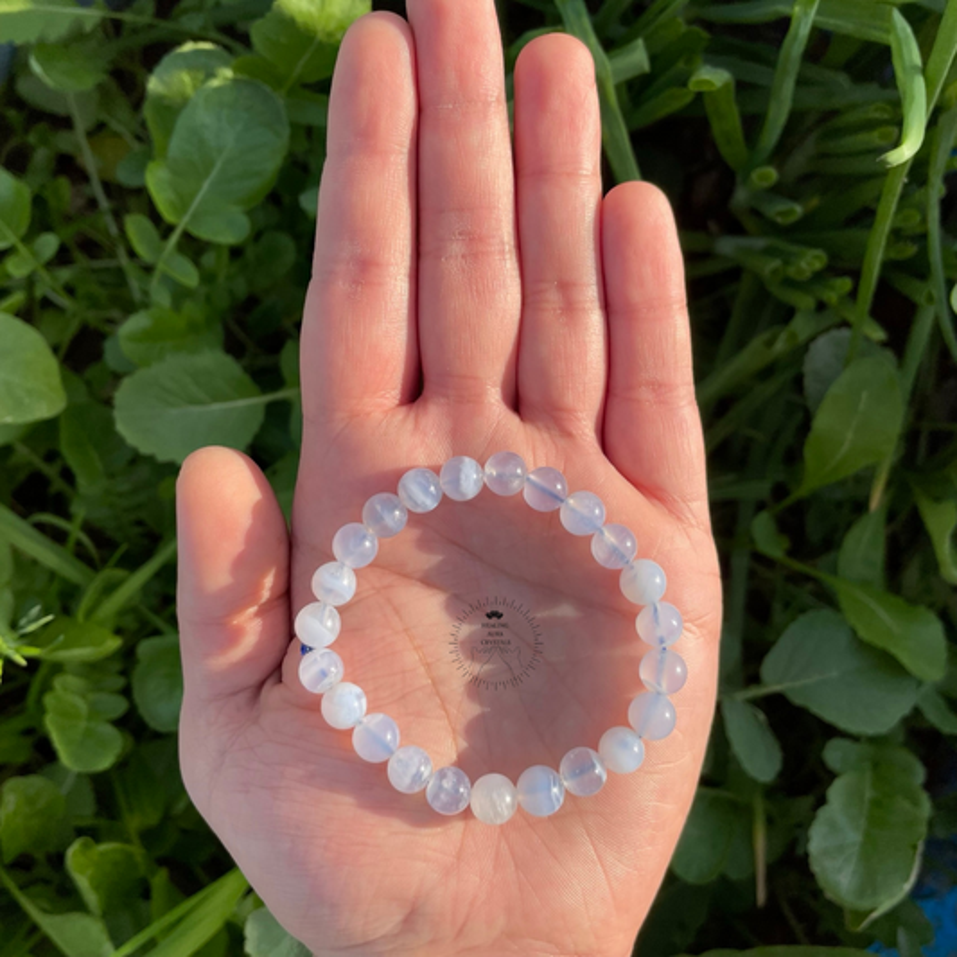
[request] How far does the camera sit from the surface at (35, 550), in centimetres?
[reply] Roughly 31.8 centimetres from the viewpoint.
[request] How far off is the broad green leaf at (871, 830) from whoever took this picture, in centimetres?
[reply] The broad green leaf at (871, 830) sits about 31.5 centimetres away.
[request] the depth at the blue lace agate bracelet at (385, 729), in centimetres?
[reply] Looks like 27.5 centimetres.
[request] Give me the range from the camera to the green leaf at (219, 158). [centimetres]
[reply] Roughly 31.6 centimetres.
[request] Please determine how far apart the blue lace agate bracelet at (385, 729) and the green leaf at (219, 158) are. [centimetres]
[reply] About 13.2 centimetres, straight-line.
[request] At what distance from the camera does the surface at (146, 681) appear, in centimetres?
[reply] It's 31.7 centimetres away.
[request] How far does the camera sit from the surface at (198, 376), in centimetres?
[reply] Estimated at 31.9 centimetres.
